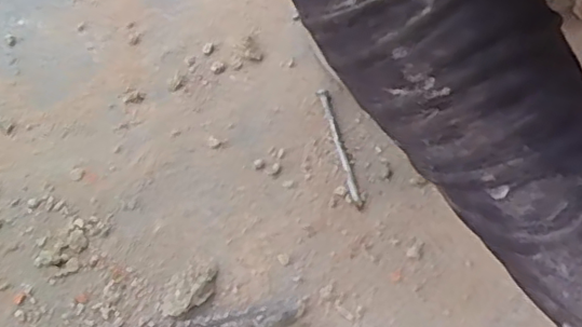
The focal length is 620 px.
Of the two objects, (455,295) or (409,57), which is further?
(455,295)

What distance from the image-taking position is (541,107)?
204mm

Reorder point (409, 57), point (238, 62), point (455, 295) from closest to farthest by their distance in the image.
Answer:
1. point (409, 57)
2. point (455, 295)
3. point (238, 62)

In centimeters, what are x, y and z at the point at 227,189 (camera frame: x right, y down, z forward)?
(-3.6, 1.4, 34.6)

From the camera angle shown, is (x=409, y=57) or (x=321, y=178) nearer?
(x=409, y=57)

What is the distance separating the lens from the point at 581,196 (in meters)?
0.201

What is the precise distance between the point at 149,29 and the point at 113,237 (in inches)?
5.38

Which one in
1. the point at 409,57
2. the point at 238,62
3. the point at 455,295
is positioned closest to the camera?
the point at 409,57

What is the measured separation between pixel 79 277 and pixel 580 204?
23.6 cm

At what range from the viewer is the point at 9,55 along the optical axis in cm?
36.7

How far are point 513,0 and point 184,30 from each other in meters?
0.228

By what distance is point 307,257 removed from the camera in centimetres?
33.3

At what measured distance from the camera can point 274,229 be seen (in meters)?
0.338

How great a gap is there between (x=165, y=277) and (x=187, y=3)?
7.00 inches

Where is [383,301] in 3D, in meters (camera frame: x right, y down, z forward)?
(0.047, 0.071, 0.325)

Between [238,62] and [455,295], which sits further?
[238,62]

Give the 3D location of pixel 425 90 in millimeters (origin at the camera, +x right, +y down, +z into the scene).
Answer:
(44, -24, 207)

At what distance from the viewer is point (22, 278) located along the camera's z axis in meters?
0.314

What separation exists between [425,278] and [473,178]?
134 millimetres

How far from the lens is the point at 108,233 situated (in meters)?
0.328

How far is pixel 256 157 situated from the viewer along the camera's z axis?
353 mm

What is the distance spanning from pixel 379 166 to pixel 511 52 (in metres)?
0.157

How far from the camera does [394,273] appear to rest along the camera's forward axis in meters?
0.332
